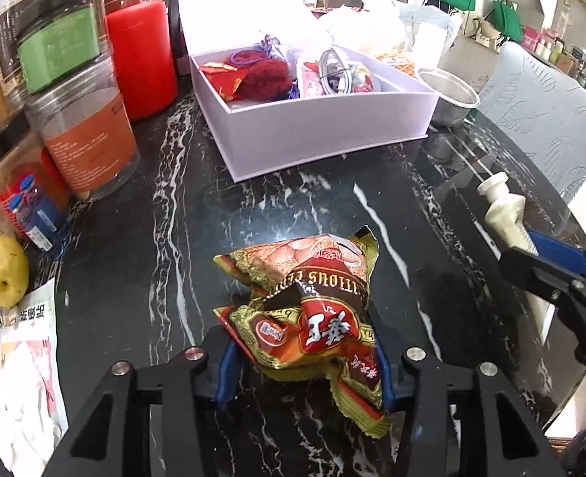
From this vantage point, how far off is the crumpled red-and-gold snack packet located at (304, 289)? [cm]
7.9 centimetres.

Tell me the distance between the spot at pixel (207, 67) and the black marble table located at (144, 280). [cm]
22.0 centimetres.

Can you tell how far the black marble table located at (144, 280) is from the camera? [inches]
5.5 inches.

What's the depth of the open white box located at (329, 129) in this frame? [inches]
7.6 inches.

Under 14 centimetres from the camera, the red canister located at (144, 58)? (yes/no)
No.

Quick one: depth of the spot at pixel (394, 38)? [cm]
31.1 centimetres.

